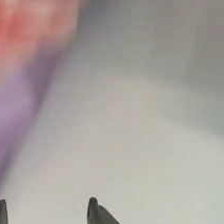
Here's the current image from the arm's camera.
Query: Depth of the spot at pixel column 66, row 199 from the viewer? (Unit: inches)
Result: Its depth is about 8.2 inches.
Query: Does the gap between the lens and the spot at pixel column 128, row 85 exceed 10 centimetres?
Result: yes
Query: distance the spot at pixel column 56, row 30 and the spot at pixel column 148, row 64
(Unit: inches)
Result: About 2.1 inches apart.
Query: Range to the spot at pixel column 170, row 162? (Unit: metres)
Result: About 0.178 metres.
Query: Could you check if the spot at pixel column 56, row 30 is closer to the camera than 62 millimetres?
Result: no
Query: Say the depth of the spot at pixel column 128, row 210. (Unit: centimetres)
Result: Roughly 18.9 centimetres.
